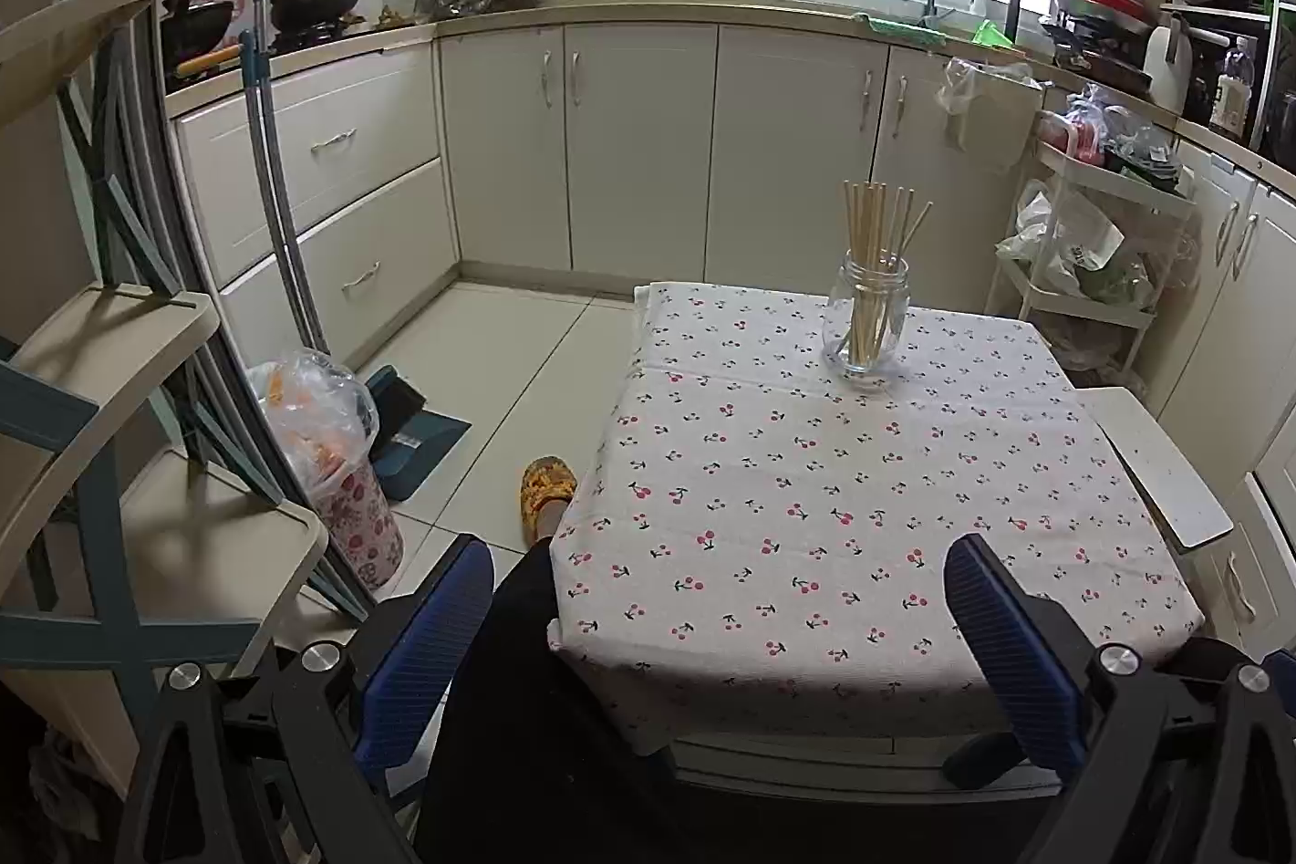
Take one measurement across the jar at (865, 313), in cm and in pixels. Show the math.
Real size ≈ 8.4 cm
Edge pixels: (827, 306), (904, 322)
Apparent size = √((904 − 827)² + (322 − 306)²) = 79 px
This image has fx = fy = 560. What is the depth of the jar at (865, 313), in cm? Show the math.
Distance = focal length × real size ÷ apparent size = 560 × 8.4 ÷ 79 = 59.5 cm
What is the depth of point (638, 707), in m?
0.331
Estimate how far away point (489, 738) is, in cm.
27.2
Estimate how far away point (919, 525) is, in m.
0.425
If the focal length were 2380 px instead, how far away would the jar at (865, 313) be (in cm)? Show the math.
Distance = focal length × real size ÷ apparent size = 2380 × 8.4 ÷ 79 = 253.1 cm
